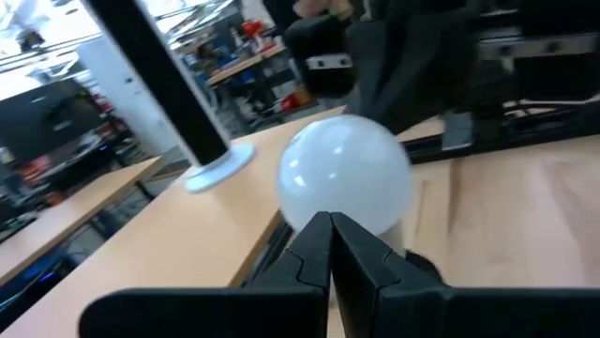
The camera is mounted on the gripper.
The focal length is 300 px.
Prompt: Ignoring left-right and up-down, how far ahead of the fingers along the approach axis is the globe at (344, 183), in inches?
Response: 0.5

